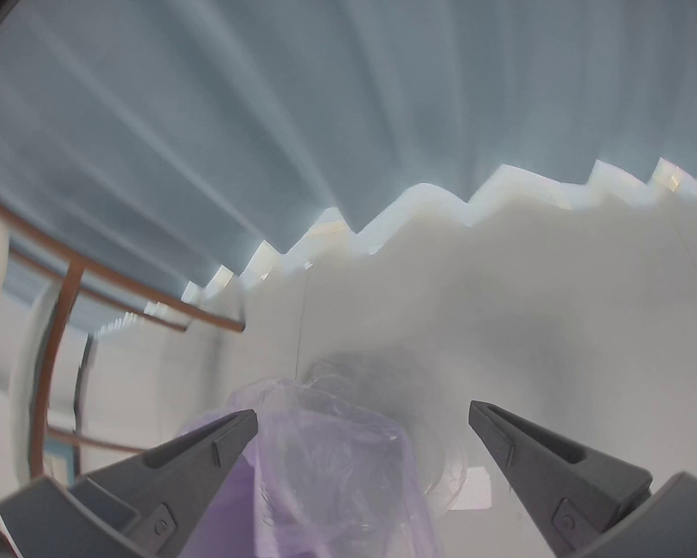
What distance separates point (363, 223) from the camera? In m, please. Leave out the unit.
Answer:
0.458
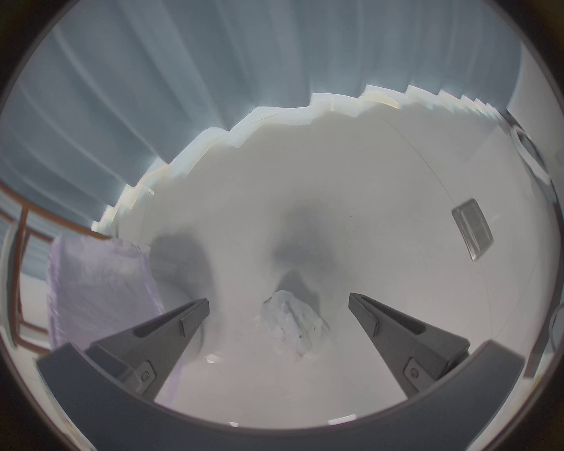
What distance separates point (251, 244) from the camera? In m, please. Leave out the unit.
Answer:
0.280
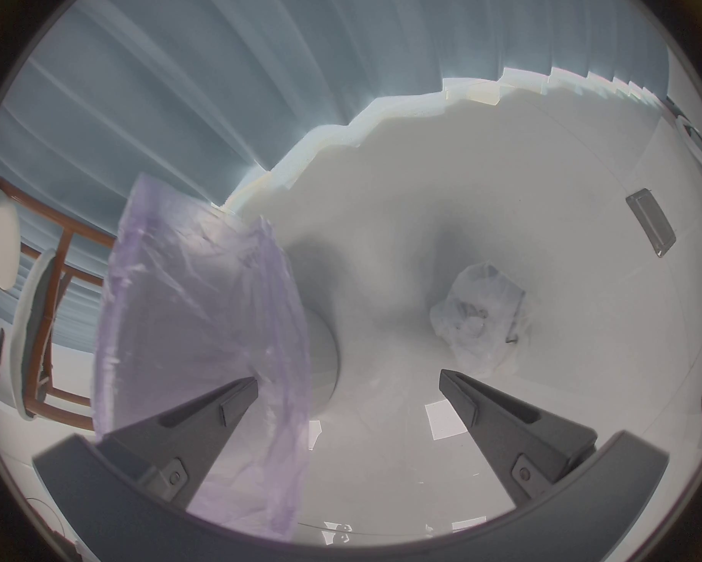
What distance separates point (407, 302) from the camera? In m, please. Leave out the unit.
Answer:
0.248
